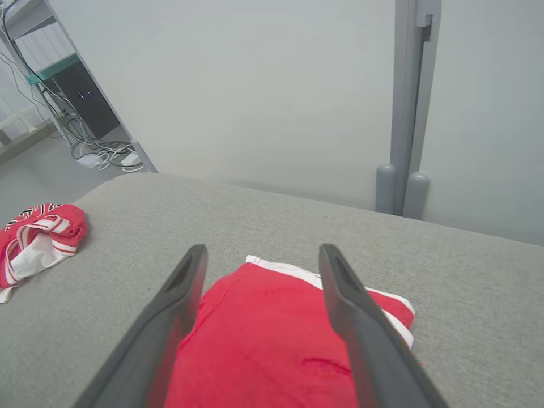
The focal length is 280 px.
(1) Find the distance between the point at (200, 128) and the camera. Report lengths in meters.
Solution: around 0.841 m
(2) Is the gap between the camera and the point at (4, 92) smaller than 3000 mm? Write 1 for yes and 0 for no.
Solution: 1
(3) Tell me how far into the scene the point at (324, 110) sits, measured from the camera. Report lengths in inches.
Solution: around 23.3 in
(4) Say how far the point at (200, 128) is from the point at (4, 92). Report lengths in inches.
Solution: around 79.9 in
